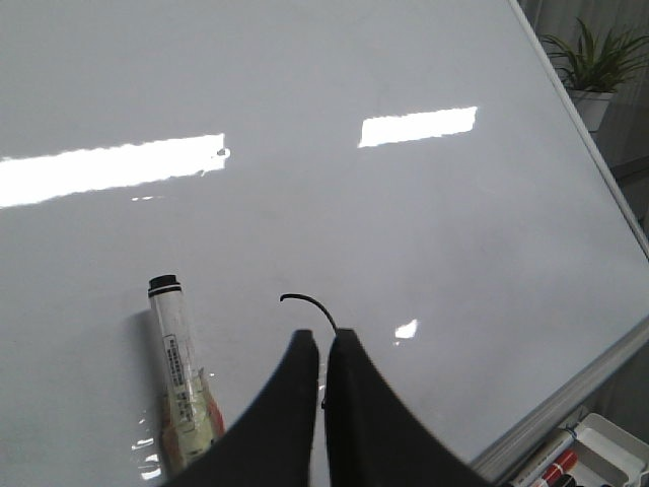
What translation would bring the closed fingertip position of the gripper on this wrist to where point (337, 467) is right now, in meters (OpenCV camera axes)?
(0.003, 0.010, -0.027)

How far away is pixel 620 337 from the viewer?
0.49m

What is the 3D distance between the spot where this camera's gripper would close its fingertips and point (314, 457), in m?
0.18

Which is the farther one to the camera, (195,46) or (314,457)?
(195,46)

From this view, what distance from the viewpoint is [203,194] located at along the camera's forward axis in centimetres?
29.4

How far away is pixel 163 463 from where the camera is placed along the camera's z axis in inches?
9.08

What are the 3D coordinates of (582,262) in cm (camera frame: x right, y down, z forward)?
(25.9, 3.9, 50.6)

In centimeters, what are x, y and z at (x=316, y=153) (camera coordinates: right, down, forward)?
(-0.6, -5.0, 35.7)

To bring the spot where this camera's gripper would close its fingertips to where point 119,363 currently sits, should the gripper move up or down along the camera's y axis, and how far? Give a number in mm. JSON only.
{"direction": "down", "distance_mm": 33}

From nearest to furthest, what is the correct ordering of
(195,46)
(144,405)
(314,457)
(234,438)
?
1. (234,438)
2. (144,405)
3. (314,457)
4. (195,46)

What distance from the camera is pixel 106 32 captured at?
29.5 centimetres

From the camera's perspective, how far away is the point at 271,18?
1.247 feet

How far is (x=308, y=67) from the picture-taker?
385mm

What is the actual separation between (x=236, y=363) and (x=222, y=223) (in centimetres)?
8.0

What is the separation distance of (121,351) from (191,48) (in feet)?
0.64

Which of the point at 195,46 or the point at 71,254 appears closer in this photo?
the point at 71,254

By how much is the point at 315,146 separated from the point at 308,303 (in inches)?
4.62

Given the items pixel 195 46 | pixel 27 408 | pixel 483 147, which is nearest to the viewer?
pixel 27 408

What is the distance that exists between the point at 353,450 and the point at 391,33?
1.476 ft

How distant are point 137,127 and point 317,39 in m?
0.18

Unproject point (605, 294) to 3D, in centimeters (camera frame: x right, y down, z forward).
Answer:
(28.3, 7.2, 50.8)

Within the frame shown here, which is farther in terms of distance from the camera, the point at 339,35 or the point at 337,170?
the point at 339,35

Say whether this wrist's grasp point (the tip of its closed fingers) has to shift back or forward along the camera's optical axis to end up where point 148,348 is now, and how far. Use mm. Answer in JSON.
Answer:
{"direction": "forward", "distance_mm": 130}

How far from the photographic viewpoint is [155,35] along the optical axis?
1.030 ft

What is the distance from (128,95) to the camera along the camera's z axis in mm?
289

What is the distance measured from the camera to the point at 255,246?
0.986ft

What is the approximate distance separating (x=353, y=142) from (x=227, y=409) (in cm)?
21.5
